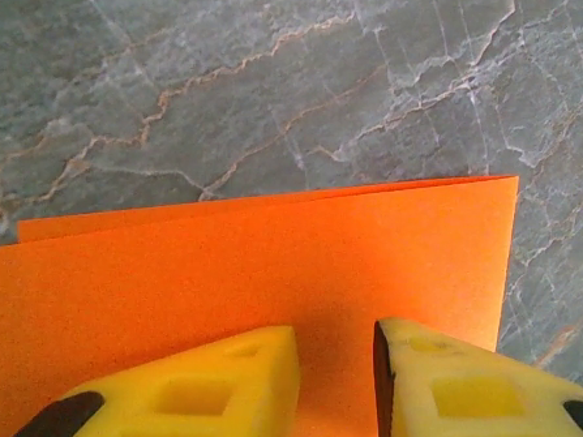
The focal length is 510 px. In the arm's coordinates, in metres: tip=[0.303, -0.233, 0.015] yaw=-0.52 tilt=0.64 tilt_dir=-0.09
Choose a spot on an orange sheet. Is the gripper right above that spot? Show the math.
Orange sheet: pixel (77, 308)
Spot straight below the gripper: (320, 342)
Error right in the image ≈ -0.040 m
Error up in the image ≈ 0.019 m
Image right, in the arm's axes = (cos(yaw), sin(yaw)) = (cos(-0.52), sin(-0.52)) = (0.868, -0.497)
Image up, in the arm's axes = (-sin(yaw), cos(yaw)) = (0.497, 0.868)
Move = error right × image right + error up × image up = -0.040 × (0.868, -0.497) + 0.019 × (0.497, 0.868) = (-0.025, 0.036) m
Goal = tip + move = (0.303, -0.233) + (-0.025, 0.036) = (0.278, -0.197) m
Distance to move = √((-0.025)² + 0.036²) = 0.044 m
Lined up (within 0.02 m)? 0.044 ≥ 0.02, so no
